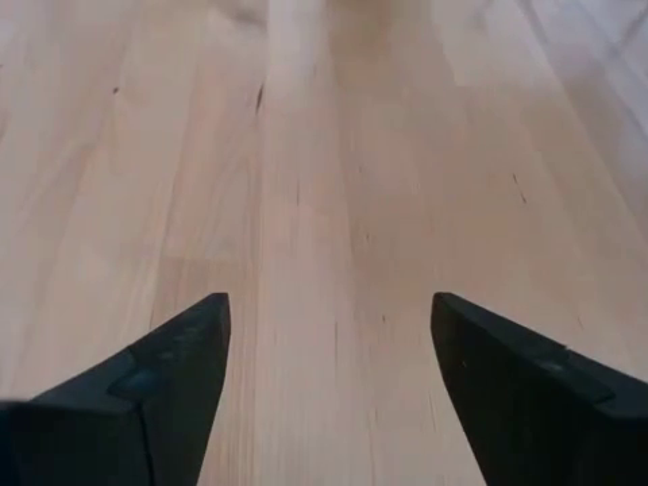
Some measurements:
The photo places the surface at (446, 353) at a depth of ten centimetres.
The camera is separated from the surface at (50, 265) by nineteen centimetres.
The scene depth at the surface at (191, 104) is twenty-six centimetres.
